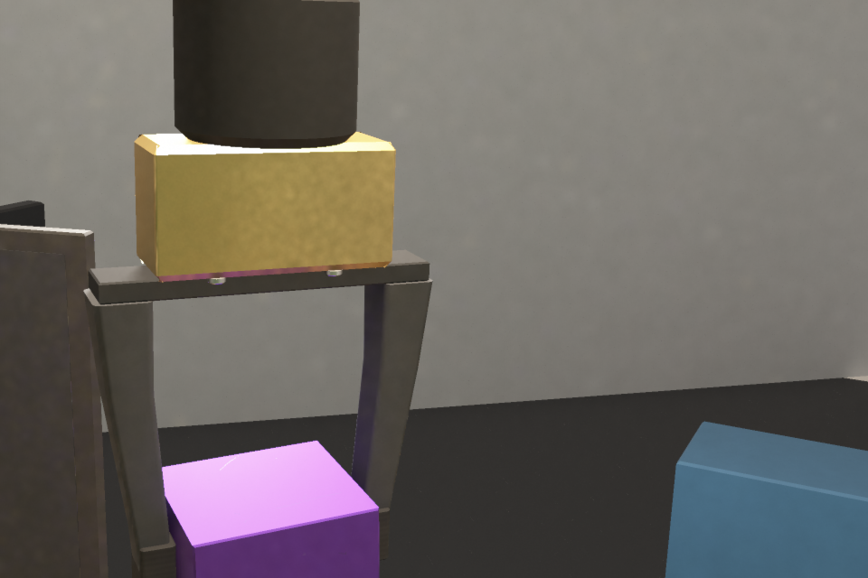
I want the one farther from the camera, the spot at pixel column 554, row 394 or the spot at pixel column 42, row 271. Measured from the camera, the farther of the spot at pixel column 554, row 394 and the spot at pixel column 42, row 271 is the spot at pixel column 554, row 394.
If I'm looking through this camera, how far away is the spot at pixel column 313, row 467? Use feet. Roughly is fine. From the lens, the spot at pixel column 313, row 467 is about 1 ft away.
For this image, determine the depth of the spot at pixel column 542, row 140. Use feet. Roughly is fine. From where the picture was taken, the spot at pixel column 542, row 140 is about 13 ft away.
Where along the depth axis is the spot at pixel column 267, row 442, counting from the camera? Use feet. Roughly is fine. From the look of it, the spot at pixel column 267, row 442 is 12 ft from the camera.
Taking depth into account, what's the distance between the spot at pixel column 267, row 442 and the spot at pixel column 542, row 140? Use feet. Roughly is fine. The spot at pixel column 267, row 442 and the spot at pixel column 542, row 140 sit about 5 ft from each other.
Are the camera and the spot at pixel column 664, row 140 less than 9 ft apart? Reply YES or NO. NO
How far does the spot at pixel column 816, row 297 lie from the point of view of this shot? Use feet. Roughly is fine. Along the camera's viewing axis, the spot at pixel column 816, row 297 is 15 ft out.
